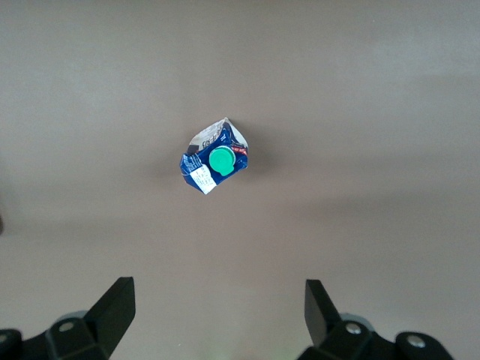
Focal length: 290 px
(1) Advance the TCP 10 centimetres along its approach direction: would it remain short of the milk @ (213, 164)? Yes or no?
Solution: yes
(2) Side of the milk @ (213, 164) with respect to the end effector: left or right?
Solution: left
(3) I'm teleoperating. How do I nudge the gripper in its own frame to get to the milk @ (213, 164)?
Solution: 2.4 centimetres left, then 5.6 centimetres up, then 22.0 centimetres forward
